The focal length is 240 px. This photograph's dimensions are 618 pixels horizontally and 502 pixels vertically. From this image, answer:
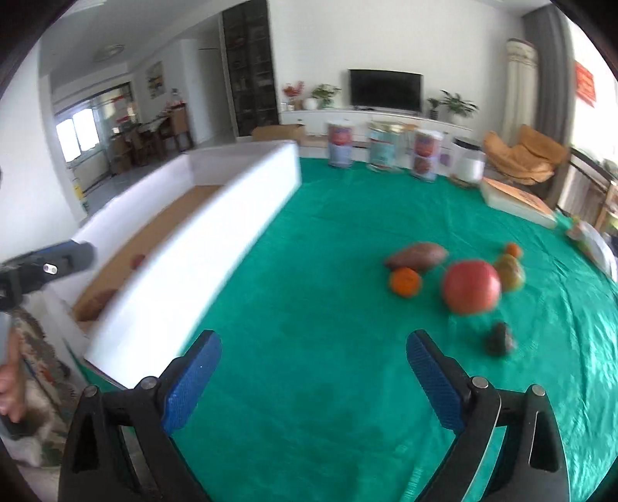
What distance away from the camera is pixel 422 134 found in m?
0.44

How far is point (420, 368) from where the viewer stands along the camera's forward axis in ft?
0.31

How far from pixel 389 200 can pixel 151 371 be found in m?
0.43

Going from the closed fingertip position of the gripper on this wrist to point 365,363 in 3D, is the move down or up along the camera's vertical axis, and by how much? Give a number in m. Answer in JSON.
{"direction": "down", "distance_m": 0.049}

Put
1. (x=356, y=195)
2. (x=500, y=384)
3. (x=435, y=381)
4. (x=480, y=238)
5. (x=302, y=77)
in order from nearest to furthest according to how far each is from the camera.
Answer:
(x=435, y=381) → (x=500, y=384) → (x=480, y=238) → (x=356, y=195) → (x=302, y=77)

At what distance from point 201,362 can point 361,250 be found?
0.826ft

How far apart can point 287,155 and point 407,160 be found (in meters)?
0.32

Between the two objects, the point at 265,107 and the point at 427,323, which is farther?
the point at 265,107

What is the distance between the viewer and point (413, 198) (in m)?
0.41

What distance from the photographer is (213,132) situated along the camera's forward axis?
3.60 metres

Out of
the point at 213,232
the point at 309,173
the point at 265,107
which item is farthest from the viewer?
the point at 265,107

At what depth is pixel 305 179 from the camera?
49.0 cm

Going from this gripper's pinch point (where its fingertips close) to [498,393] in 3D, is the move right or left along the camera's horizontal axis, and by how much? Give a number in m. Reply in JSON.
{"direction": "right", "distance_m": 0.063}

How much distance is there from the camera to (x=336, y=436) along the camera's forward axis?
0.484ft

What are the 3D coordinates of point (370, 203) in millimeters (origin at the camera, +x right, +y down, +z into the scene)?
(101, -107, 394)

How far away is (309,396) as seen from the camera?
0.17 metres

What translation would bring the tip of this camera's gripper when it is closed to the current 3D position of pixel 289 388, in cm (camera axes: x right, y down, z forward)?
(-2.0, 6.6, 5.2)

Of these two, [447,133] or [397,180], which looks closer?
[397,180]

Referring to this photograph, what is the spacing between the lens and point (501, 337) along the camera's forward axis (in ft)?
0.55

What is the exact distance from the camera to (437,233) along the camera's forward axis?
1.061 feet

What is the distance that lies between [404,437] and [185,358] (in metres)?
0.17

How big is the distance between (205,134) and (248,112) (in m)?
1.25

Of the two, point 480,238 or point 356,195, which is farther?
point 356,195

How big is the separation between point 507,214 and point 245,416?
1.831ft

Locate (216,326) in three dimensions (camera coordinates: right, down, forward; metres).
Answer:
(-0.101, 0.064, 0.230)

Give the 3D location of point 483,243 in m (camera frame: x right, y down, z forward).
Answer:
(0.265, -0.034, 0.300)

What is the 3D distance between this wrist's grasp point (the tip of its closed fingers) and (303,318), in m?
0.11
